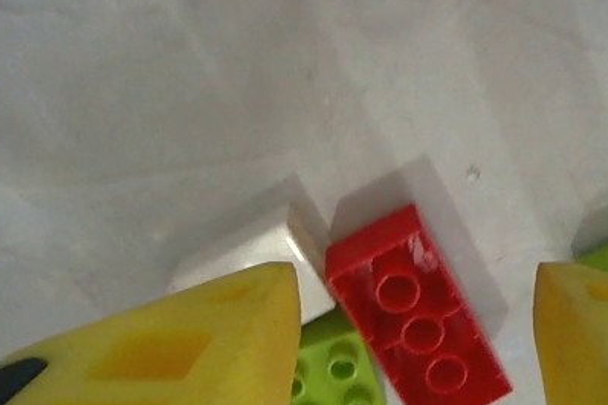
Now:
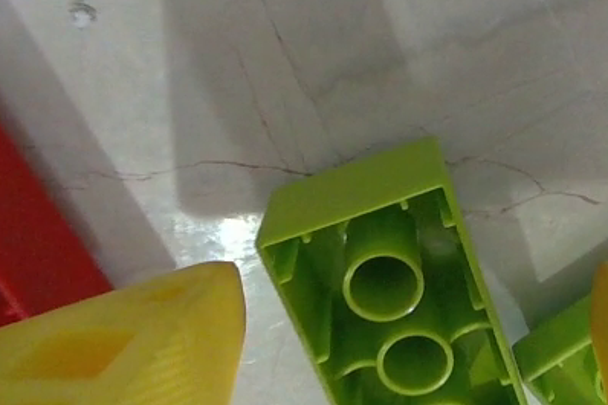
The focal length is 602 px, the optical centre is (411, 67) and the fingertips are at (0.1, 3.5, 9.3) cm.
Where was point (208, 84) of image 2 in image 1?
[533, 206]
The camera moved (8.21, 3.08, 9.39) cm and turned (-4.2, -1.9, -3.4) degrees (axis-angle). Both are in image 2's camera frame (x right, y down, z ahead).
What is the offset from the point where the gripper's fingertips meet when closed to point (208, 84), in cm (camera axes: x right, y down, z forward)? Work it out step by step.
Match in image 1: (533, 206)
Lens distortion: small
Without the rotation = (533, 206) rotated by (4.2, 1.9, 3.4) degrees = (545, 169)
Parallax in x = 545 - 208 = 337 px
Pixels from centre = 545 - 411 = 134 px
Depth = (focal length * move right - pixels from centre * move ahead) / parallax = (602 * 8.21 - 134 * 9.39) / 337 = (4942.42 - 1258.26) / 337 = 3684.16 / 337 = 10.9 cm
Right of the camera = (x - centre x) * depth / focal length = (208 - 411) * 10.9 / 602 = -3.7 cm
Down from the camera = (y - centre y) * depth / focal length = (84 - 67) * 10.9 / 602 = 0.3 cm
Offset = (right, down, depth) - fingertips = (-3.7, 0.3, 10.9) - (0.1, 3.5, 9.3) = (-3.8, -3.2, 1.6) cm
If I closed now, would that point be between the fingertips? no
